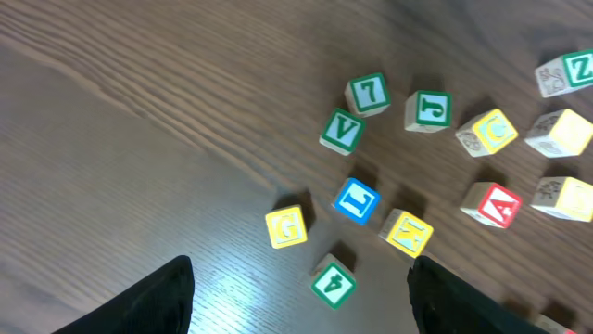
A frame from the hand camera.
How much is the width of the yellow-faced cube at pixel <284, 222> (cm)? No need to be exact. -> Approximately 3 centimetres.
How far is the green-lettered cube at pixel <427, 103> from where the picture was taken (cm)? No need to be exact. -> Approximately 26 centimetres.
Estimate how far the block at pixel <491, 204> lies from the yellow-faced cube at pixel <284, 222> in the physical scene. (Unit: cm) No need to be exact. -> Approximately 17 centimetres.
